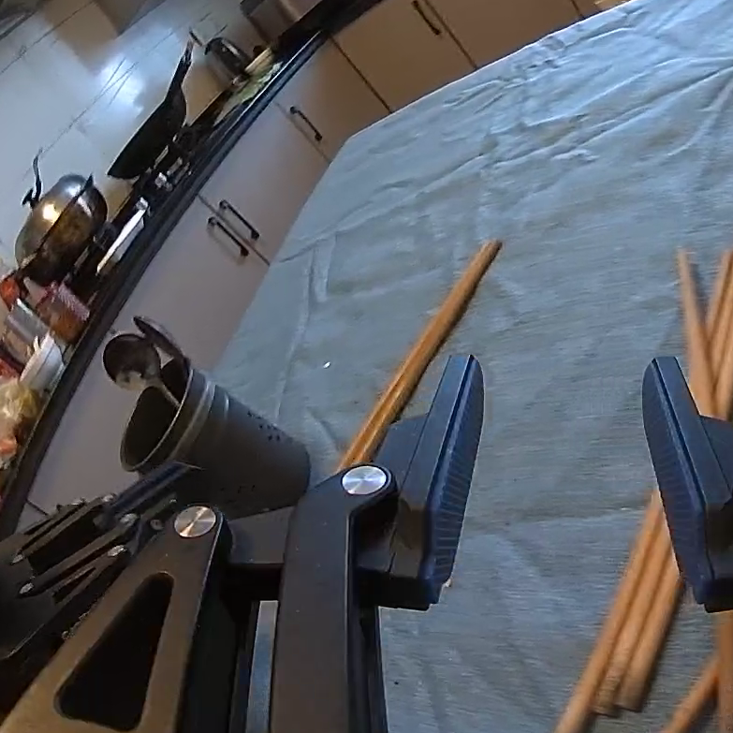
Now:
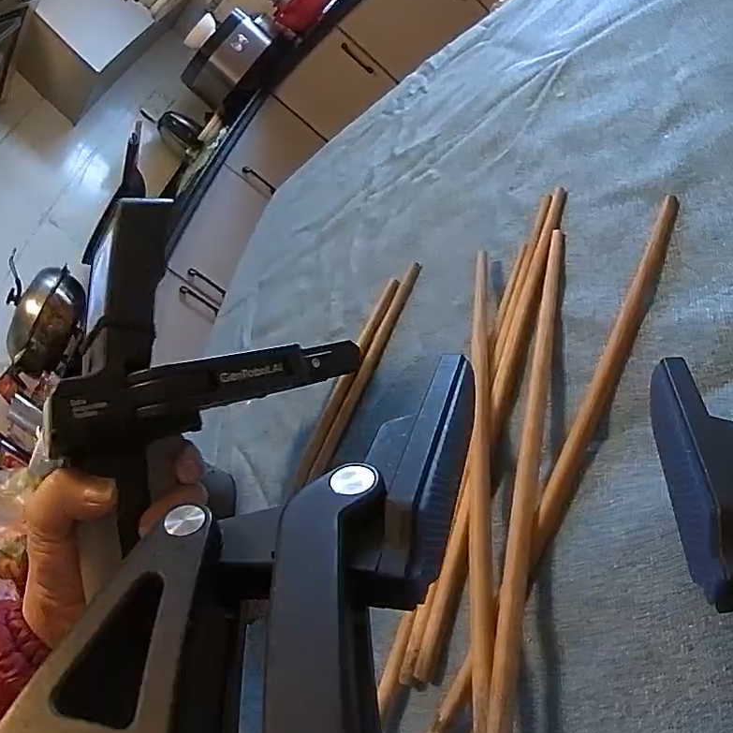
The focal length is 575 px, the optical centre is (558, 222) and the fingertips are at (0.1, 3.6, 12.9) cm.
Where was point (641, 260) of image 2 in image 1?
out of view
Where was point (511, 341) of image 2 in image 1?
out of view
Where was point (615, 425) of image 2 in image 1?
out of view
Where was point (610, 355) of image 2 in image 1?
out of view
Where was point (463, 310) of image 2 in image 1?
[651, 308]
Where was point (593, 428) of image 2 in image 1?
out of view
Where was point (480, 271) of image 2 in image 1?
[684, 270]
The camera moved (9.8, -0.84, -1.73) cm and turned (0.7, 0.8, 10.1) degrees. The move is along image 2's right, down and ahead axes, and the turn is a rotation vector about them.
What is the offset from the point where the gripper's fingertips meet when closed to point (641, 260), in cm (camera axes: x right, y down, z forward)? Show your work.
In image 1: out of view, so can't triangulate
Depth by eye ≈ 22.9 cm
Right of the camera = (x − centre x) × depth ÷ focal length = (641 − 558) × 22.9 ÷ 575 = 3.3 cm
Down from the camera = (y − centre y) × depth ÷ focal length = (260 − 222) × 22.9 ÷ 575 = 1.5 cm
From the fingertips = (right, down, depth) − fingertips = (3.3, 1.5, 22.9) − (0.1, 3.6, 12.9) = (3.2, -2.1, 10.0) cm
Between the fingers? no
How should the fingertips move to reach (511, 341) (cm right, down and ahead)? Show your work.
In image 1: out of view, so can't triangulate
Depth by eye ≈ 24.3 cm
Right of the camera = (x − centre x) × depth ÷ focal length = (511 − 558) × 24.3 ÷ 575 = -2.0 cm
Down from the camera = (y − centre y) × depth ÷ focal length = (341 − 222) × 24.3 ÷ 575 = 5.0 cm
From the fingertips = (right, down, depth) − fingertips = (-2.0, 5.0, 24.3) − (0.1, 3.6, 12.9) = (-2.1, 1.4, 11.4) cm
Between the fingers? no
